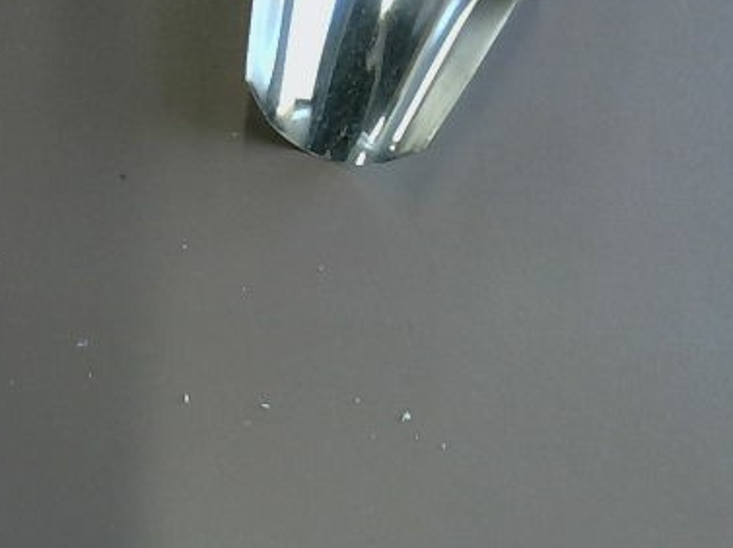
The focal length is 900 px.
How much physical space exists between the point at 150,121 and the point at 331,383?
11.9 cm

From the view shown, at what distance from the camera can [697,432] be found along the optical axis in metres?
0.358

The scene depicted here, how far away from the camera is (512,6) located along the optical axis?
0.335 m

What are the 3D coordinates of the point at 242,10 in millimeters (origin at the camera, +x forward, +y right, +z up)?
(335, -46, 98)

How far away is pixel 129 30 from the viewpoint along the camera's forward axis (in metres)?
0.330

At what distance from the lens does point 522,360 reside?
349 millimetres

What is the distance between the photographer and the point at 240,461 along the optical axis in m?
0.334

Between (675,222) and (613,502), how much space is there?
0.362 ft

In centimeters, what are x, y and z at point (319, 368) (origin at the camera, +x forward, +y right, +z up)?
(33.9, -1.8, -3.6)

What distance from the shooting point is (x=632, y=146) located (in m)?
0.355

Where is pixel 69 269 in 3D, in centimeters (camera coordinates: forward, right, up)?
(32.6, -11.1, 0.2)

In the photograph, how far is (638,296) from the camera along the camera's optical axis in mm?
355

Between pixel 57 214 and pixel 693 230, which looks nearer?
pixel 57 214

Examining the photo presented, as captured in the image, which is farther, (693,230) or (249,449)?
(693,230)

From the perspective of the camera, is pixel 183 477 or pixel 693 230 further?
pixel 693 230

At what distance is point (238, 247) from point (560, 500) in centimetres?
15.8

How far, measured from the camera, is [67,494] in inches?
12.82

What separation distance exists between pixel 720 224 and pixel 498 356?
99 mm

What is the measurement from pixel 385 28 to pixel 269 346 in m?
0.124

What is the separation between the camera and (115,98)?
32.9 centimetres

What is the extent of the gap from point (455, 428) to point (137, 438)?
4.77 inches
